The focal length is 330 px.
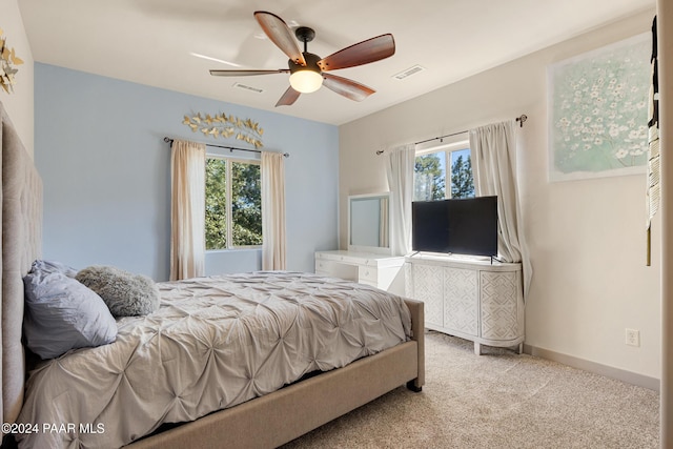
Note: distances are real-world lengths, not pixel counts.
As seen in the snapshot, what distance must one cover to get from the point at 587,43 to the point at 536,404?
286cm

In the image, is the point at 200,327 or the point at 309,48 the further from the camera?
the point at 309,48

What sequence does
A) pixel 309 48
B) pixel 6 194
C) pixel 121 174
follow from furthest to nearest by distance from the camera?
1. pixel 121 174
2. pixel 309 48
3. pixel 6 194

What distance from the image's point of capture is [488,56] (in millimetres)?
3160

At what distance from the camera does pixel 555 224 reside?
9.71ft

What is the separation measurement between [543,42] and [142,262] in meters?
4.55

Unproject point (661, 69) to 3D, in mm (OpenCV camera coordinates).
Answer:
(599, -285, 614)

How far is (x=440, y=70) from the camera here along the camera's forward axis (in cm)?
346

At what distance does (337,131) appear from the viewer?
17.9 ft

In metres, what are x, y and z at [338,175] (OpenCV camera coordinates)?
(0.03, -0.81, 5.45)

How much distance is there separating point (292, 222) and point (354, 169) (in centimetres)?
126

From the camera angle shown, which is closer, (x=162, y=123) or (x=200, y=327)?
(x=200, y=327)

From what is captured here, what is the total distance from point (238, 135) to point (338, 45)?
2.03 meters

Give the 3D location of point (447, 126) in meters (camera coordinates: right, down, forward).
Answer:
(1.28, -1.12, 3.83)

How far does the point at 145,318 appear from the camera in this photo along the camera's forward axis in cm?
176

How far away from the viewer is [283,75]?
3.56m

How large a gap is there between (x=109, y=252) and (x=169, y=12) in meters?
2.48

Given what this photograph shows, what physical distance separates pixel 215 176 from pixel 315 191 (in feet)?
4.97

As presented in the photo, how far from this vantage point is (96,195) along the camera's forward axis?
350cm

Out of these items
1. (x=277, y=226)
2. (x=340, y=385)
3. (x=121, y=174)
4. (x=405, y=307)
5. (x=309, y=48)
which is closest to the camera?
(x=340, y=385)

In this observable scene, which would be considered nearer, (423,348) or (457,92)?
(423,348)

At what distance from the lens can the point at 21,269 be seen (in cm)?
131

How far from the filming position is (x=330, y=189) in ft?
17.6
